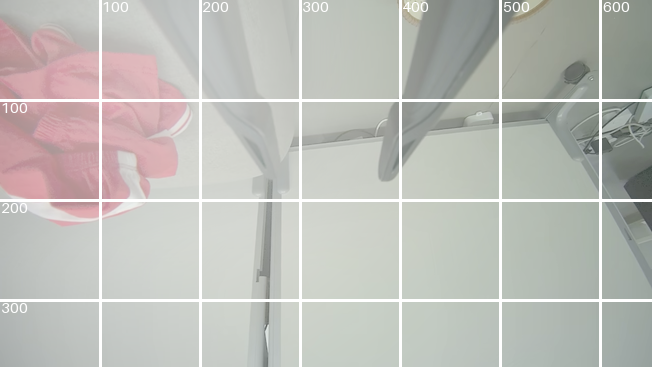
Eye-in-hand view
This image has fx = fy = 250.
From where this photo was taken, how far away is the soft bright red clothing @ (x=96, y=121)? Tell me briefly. It's 21.6 cm away.
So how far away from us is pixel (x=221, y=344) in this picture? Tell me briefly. Pixel (x=221, y=344) sits about 59.7 cm away.
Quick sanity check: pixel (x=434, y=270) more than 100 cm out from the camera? No.
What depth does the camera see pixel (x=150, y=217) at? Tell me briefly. I'd say 77.8 cm.
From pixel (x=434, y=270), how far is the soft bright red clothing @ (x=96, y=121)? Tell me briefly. Best guess: 71.1 cm.
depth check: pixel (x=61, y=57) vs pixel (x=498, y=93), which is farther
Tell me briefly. Pixel (x=498, y=93) is the farther one.
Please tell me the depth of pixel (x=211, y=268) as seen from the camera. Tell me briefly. Roughly 69.1 cm from the viewpoint.
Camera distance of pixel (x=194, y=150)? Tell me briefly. Approximately 38.6 cm.
